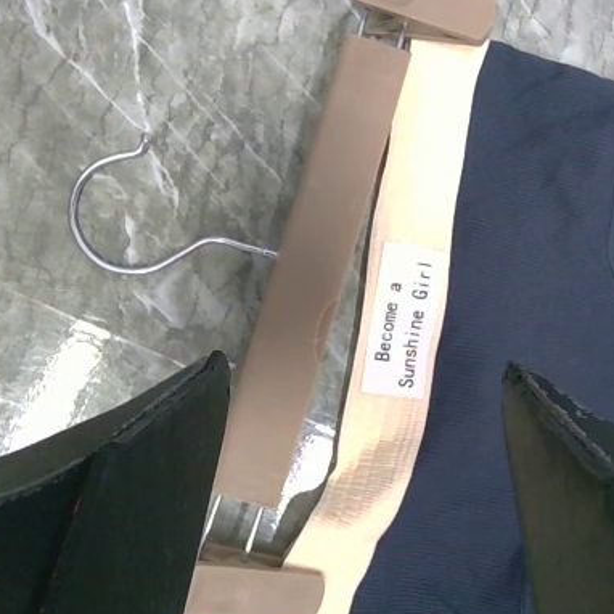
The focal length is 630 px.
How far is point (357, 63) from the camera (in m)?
0.251
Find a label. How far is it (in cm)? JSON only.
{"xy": [412, 272], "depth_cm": 27.2}
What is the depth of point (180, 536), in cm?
11.7
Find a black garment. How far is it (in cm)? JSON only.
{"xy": [611, 270], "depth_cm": 30.5}
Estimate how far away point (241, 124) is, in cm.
25.6
